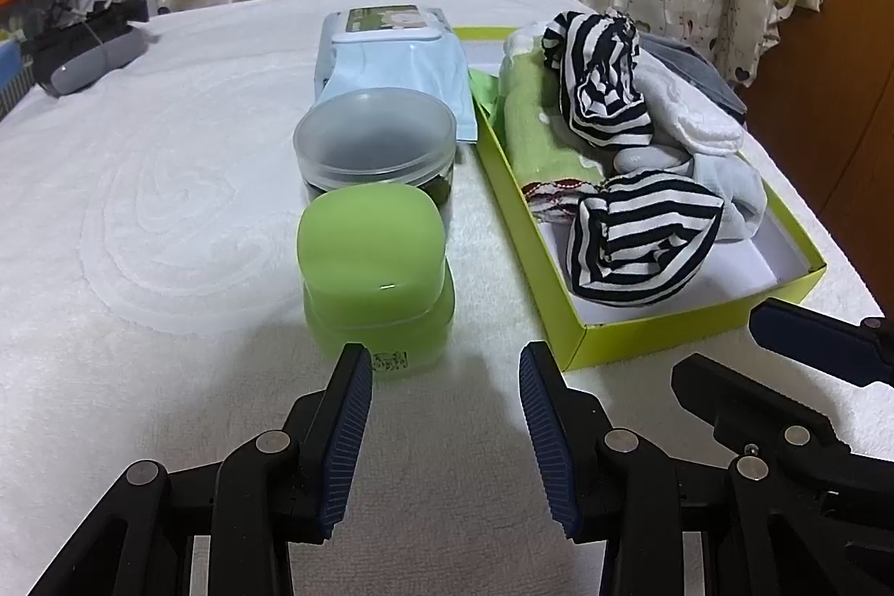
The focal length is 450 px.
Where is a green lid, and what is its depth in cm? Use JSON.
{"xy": [368, 241], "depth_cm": 13.9}
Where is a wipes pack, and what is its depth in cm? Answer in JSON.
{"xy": [380, 46], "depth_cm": 22.9}
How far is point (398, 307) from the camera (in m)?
0.135
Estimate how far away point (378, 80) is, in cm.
22.6
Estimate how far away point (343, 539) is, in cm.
12.4
